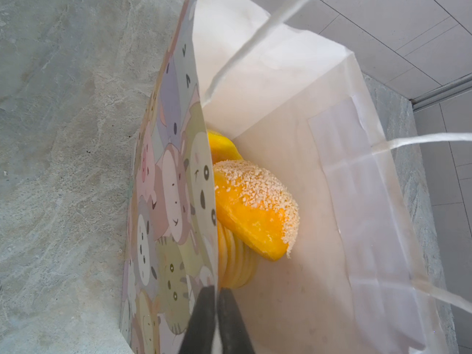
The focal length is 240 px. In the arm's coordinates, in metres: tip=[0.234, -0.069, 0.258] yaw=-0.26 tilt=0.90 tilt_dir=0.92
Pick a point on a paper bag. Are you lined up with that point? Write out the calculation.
Paper bag: at (331, 304)
Going straight down, the gripper lands at: (180, 284)
Gap right in the picture ≈ 0.141 m
Gap up in the picture ≈ -0.024 m
Picture right, in the arm's axes = (cos(yaw), sin(yaw)) = (cos(-0.26), sin(-0.26)) = (0.966, -0.257)
Picture up, in the arm's axes = (-sin(yaw), cos(yaw)) = (0.257, 0.966)
Move = gap right × picture right + gap up × picture up = 0.141 × (0.966, -0.257) + (-0.024) × (0.257, 0.966) = (0.130, -0.059) m
Goal = tip + move = (0.234, -0.069) + (0.130, -0.059) = (0.364, -0.128) m
Length of the move = √(0.130² + (-0.059)²) = 0.143 m
Lined up (within 0.02 m)? 0.143 ≥ 0.02, so no
